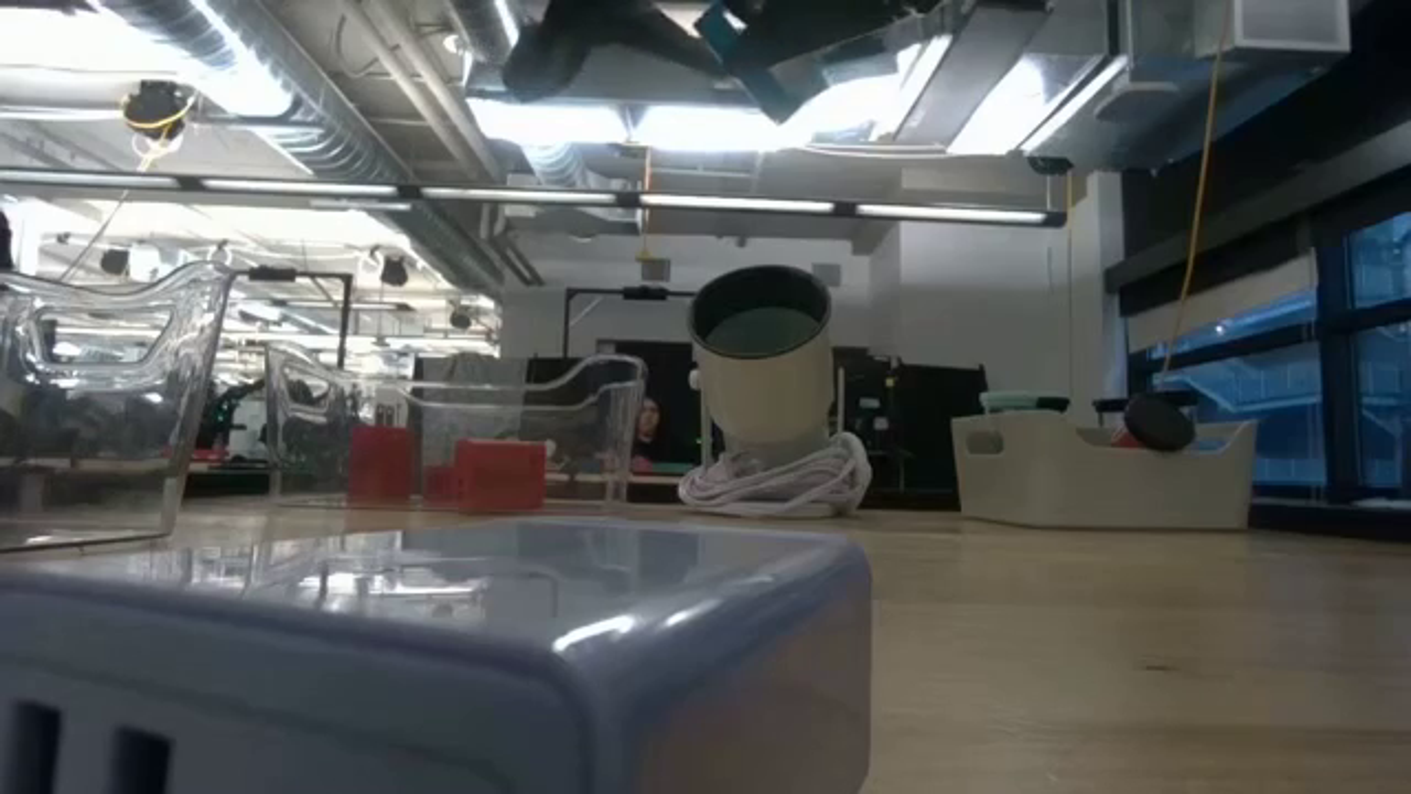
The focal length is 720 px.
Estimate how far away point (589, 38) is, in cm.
36.9
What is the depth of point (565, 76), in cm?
42.5
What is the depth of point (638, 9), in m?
0.362
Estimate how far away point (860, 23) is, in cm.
30.6
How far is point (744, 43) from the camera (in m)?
0.332
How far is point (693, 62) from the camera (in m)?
0.364
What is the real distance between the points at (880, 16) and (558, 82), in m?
0.198
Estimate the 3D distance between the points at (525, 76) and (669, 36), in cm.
7.9
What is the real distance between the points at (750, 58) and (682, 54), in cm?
4.4
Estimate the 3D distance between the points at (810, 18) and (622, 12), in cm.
9.4
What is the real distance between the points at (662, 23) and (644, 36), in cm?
1.9
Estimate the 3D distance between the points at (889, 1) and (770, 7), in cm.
12.5
